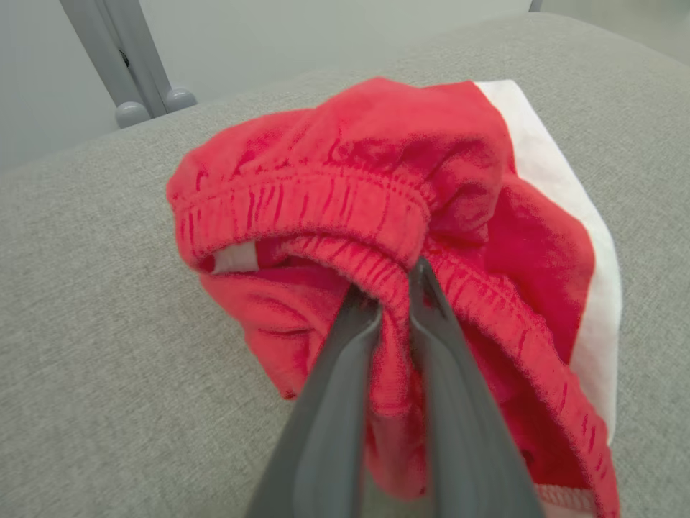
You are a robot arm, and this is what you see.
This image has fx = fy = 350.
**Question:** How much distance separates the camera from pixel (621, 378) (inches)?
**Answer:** 5.4 inches

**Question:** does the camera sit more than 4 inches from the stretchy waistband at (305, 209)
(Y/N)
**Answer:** N

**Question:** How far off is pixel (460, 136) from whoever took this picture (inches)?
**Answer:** 3.4 inches

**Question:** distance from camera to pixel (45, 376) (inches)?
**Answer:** 5.7 inches

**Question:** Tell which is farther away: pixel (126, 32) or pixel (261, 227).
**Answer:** pixel (126, 32)

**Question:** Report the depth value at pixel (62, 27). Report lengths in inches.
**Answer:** 15.7 inches

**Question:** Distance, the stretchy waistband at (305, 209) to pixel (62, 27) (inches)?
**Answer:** 19.8 inches

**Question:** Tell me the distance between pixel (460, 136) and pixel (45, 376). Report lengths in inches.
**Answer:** 6.9 inches

